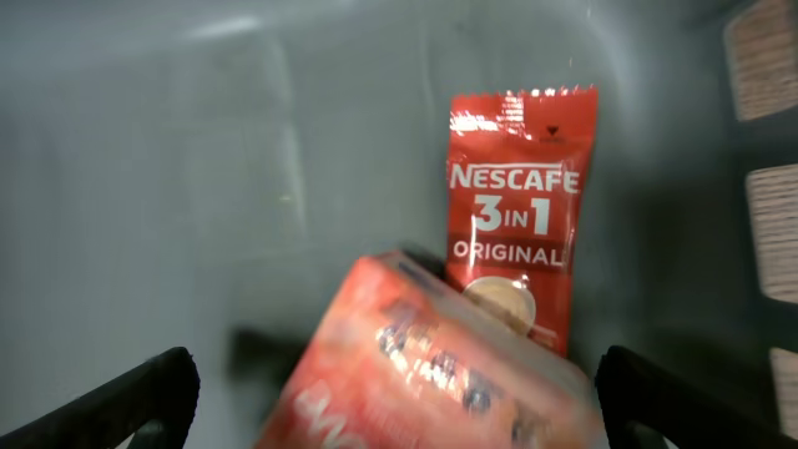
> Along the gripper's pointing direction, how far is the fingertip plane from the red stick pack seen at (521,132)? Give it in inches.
1.3 in
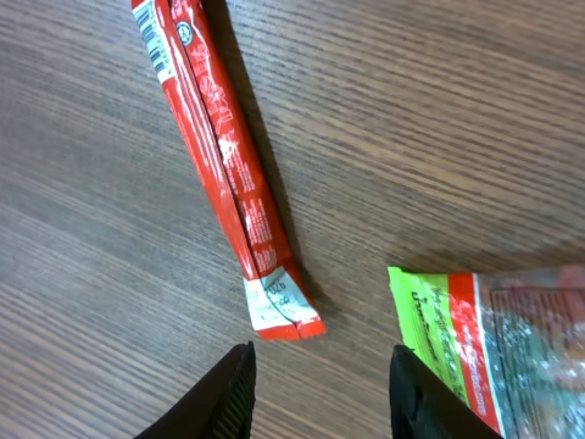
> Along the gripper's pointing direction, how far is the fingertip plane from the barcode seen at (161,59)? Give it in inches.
3.4 in
